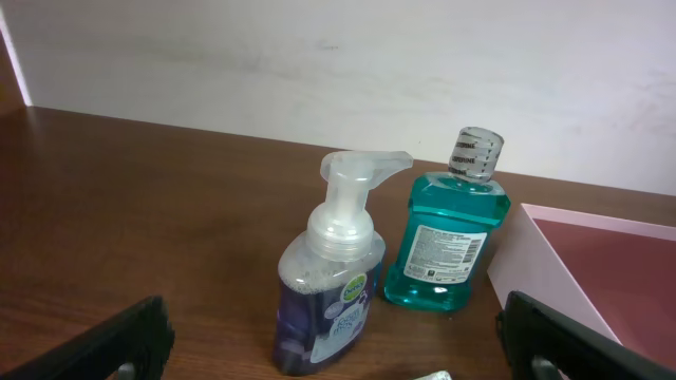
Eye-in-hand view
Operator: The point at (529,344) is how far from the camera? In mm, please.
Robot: Estimated at 82 mm.
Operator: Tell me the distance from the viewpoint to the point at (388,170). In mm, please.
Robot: Roughly 200 mm from the viewpoint.
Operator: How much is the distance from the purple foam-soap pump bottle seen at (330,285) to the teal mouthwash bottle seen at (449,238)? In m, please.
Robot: About 0.117 m.
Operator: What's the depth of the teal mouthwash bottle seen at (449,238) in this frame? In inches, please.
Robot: 10.7 in or so.
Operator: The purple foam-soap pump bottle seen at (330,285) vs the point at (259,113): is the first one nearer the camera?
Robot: yes
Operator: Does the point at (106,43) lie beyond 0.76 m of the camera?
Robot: no
